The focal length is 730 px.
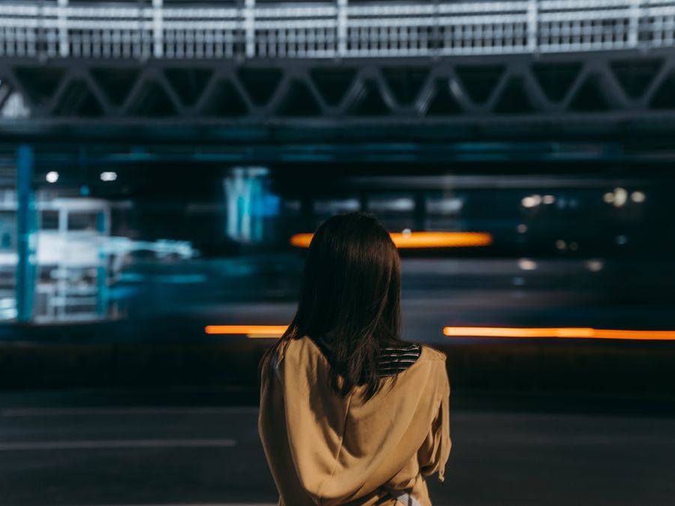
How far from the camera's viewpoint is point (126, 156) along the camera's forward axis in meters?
11.1

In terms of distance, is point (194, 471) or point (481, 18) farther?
point (481, 18)

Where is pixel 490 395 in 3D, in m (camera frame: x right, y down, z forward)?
(2.08, 1.94, 9.96)

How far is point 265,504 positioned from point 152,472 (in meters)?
1.31

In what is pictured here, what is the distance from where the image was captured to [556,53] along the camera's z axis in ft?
62.5

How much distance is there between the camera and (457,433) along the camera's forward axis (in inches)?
291

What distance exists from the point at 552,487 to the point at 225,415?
4129 mm

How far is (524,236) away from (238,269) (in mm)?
4078

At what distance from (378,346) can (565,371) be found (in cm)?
925

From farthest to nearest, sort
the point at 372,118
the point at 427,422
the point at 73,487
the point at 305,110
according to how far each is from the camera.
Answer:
the point at 305,110, the point at 372,118, the point at 73,487, the point at 427,422

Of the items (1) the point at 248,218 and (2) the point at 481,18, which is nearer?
(1) the point at 248,218

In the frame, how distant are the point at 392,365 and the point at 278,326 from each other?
9.29 meters

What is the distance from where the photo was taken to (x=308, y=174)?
10.5 m

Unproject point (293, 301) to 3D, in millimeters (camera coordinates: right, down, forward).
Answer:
(-636, 702, 10541)

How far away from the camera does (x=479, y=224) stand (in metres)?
10.1

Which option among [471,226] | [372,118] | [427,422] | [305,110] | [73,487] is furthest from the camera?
[305,110]

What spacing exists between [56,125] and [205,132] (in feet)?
13.6

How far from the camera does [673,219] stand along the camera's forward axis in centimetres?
1010

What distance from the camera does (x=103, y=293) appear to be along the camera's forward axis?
38.3 ft

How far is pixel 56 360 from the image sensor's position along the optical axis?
10824 mm

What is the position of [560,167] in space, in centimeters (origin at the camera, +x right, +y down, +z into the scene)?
(310, -119, 1015)

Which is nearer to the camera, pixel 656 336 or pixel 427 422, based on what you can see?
pixel 427 422

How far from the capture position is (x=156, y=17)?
20.6 metres
